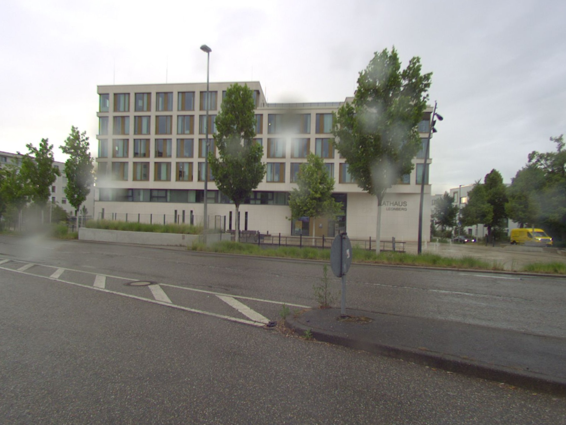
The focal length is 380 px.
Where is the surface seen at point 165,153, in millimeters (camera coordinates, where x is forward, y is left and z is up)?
(52748, 16830, 8195)

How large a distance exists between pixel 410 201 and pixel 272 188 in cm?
1815

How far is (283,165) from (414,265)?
40.0 meters

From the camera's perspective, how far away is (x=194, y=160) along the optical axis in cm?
5220

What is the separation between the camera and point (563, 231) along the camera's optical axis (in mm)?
56206

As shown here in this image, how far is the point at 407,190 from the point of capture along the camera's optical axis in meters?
50.5

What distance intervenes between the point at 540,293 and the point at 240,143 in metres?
12.9

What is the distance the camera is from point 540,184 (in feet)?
118

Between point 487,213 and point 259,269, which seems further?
point 487,213

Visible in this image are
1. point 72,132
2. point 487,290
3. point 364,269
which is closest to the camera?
point 487,290

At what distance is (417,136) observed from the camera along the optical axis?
15.7 metres

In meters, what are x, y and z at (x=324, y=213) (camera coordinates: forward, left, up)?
(28.20, -3.01, -0.09)

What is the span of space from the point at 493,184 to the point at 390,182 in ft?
227

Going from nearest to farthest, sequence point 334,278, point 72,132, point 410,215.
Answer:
1. point 334,278
2. point 72,132
3. point 410,215

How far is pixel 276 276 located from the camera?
10176mm

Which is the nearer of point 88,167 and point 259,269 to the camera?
point 259,269

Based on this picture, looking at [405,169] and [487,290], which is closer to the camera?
[487,290]

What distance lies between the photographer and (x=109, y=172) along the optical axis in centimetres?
5292

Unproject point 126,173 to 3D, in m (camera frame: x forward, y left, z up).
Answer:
(53.33, 22.86, 5.60)

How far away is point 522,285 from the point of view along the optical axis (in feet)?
30.1

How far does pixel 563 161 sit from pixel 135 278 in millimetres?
61496

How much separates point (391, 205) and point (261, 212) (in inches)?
690

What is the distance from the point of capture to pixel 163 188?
52.4m
